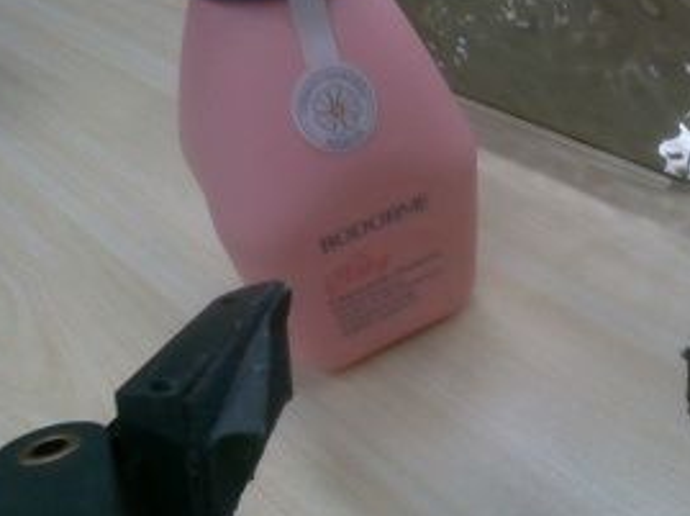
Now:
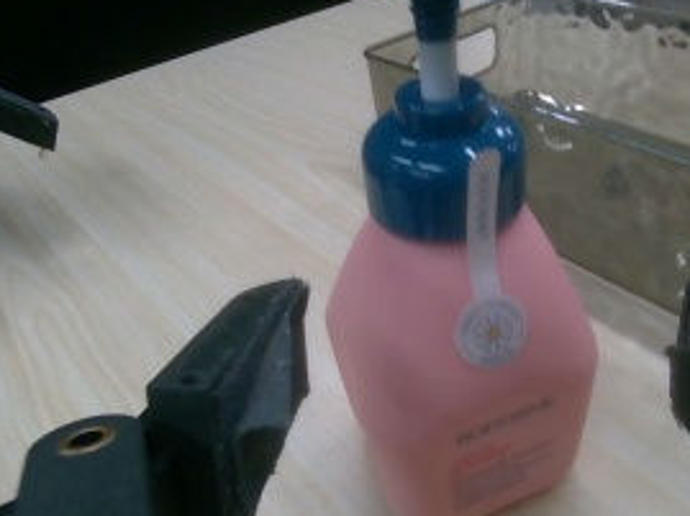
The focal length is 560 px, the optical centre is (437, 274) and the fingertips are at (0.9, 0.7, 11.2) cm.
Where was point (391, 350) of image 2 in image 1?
[229, 138]
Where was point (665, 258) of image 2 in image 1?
[568, 77]
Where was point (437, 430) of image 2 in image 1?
[293, 230]
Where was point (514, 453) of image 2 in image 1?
[395, 266]
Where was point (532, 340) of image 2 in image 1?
[385, 120]
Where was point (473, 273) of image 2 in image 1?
[302, 35]
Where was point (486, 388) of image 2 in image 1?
[340, 179]
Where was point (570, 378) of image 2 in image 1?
[443, 172]
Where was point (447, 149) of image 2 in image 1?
out of view
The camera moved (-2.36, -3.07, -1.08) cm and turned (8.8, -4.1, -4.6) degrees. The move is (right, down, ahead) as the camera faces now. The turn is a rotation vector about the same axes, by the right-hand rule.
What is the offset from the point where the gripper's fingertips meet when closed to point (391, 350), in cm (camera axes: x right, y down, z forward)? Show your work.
Match in image 1: (229, 138)
Lens distortion: small
With the camera's turn undone = (229, 138) rotated by (-8.8, 4.1, 4.6) degrees = (286, 215)
Disparity in y = 215 − 350 = -135 px
Pixels from centre = 215 − 274 = -59 px
Depth = (focal length × move down − pixels from centre × move ahead) / disparity = (560 × (-3.07) − (-59) × (-1.08)) / (-135) = (-1719.2 − 63.72) / (-135) = -1782.92 / (-135) = 13.2 cm
Right of the camera = (x − centre x) × depth / focal length = (391 − 437) × 13.2 / 560 = -1.1 cm
Down from the camera = (y − centre y) × depth / focal length = (350 − 274) × 13.2 / 560 = 1.8 cm
From the fingertips = (right, down, depth) − fingertips = (-1.1, 1.8, 13.2) − (0.9, 0.7, 11.2) = (-2.0, 1.1, 2.0) cm
If I closed now, would that point be between the fingertips? no
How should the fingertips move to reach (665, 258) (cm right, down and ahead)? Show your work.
Match in image 1: (568, 77)
Lens distortion: small
With the camera's turn undone = (568, 77) rotated by (-8.8, 4.1, 4.6) degrees = (617, 179)
Disparity in y = 179 − 258 = -79 px
Pixels from centre = 179 − 274 = -95 px
Depth = (focal length × move down − pixels from centre × move ahead) / disparity = (560 × (-3.07) − (-95) × (-1.08)) / (-79) = (-1719.2 − 102.6) / (-79) = -1821.8 / (-79) = 23.1 cm
Right of the camera = (x − centre x) × depth / focal length = (665 − 437) × 23.1 / 560 = 9.4 cm
Down from the camera = (y − centre y) × depth / focal length = (258 − 274) × 23.1 / 560 = -0.7 cm
From the fingertips = (right, down, depth) − fingertips = (9.4, -0.7, 23.1) − (0.9, 0.7, 11.2) = (8.5, -1.4, 11.9) cm
If I closed now, would that point be between the fingertips? no
